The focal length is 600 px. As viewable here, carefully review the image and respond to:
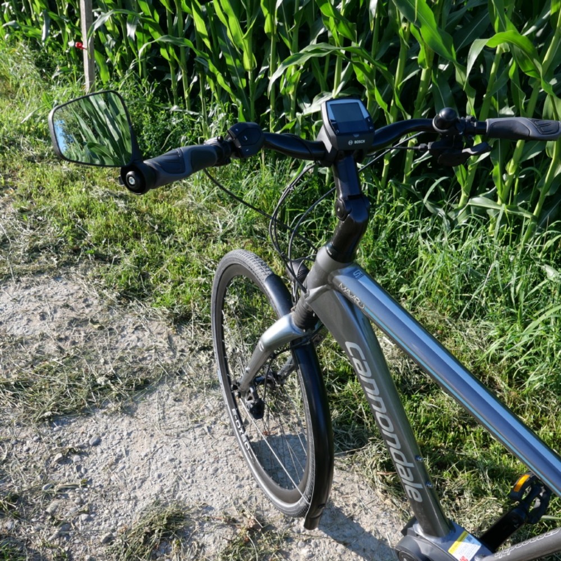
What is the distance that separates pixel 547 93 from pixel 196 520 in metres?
2.47

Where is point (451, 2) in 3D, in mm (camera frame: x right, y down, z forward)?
(841, -1365, 2926)

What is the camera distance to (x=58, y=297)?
3297 mm

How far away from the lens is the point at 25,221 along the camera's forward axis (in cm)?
376

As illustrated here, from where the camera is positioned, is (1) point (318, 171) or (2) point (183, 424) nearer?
(2) point (183, 424)

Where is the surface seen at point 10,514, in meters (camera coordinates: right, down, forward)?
(-1.02, 0.88, 2.25)

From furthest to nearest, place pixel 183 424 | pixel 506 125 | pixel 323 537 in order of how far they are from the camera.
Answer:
1. pixel 183 424
2. pixel 323 537
3. pixel 506 125

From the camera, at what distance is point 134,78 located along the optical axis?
4.64 meters

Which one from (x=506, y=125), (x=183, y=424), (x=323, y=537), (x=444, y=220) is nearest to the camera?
(x=506, y=125)

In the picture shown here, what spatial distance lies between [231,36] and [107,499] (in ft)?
8.82

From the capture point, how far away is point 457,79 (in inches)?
115

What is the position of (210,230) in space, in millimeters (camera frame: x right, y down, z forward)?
(-439, -315, 3744)

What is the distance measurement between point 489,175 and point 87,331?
2.35m

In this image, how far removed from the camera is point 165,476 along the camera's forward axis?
2.48 meters

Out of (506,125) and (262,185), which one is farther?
(262,185)

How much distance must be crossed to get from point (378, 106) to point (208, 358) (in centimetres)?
169

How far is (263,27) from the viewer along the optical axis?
3.79 metres

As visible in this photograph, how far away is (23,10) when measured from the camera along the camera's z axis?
5.70 m

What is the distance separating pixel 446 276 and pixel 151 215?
75.2 inches

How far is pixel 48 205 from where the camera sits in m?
3.88

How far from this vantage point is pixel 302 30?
12.4ft

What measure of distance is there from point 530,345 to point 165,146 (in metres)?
2.87

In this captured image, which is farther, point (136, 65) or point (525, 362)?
point (136, 65)
